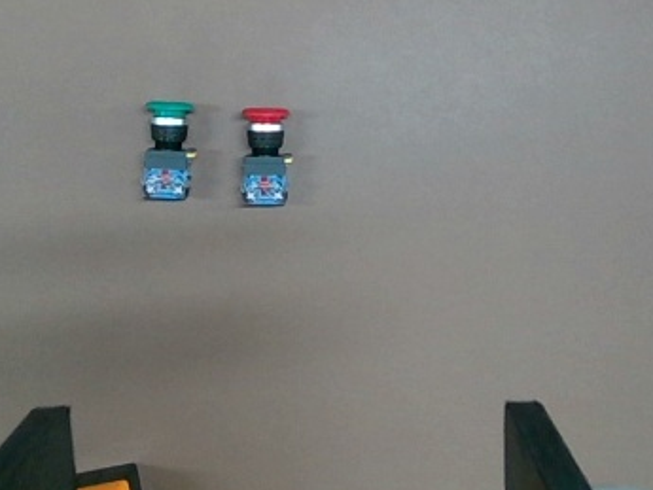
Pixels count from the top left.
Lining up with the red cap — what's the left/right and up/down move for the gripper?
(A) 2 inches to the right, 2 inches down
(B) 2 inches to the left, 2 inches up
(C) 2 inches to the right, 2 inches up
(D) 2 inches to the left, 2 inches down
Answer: (B)
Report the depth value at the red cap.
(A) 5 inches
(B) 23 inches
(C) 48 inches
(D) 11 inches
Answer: (B)
